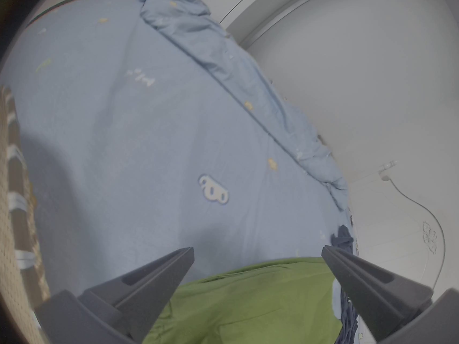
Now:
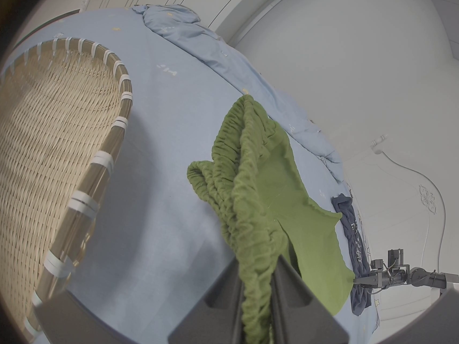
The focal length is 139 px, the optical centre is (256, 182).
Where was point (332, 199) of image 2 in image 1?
[332, 239]
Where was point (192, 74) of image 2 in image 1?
[177, 82]
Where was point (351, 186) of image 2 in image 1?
[352, 211]
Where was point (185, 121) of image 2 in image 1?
[144, 170]
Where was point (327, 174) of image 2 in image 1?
[330, 203]
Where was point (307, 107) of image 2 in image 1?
[316, 120]
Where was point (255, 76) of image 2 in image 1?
[263, 87]
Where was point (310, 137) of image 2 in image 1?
[319, 164]
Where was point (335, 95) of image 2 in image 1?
[347, 111]
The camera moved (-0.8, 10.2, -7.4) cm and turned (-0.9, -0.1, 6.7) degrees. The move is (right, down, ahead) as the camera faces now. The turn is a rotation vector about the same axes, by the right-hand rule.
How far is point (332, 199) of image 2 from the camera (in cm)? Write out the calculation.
In image 1: (332, 239)
Lens distortion: too large to triangulate
Estimated depth ≈ 56.0 cm
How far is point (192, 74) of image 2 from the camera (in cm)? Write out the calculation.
In image 1: (177, 82)
Lens distortion: too large to triangulate
Estimated depth ≈ 28.0 cm
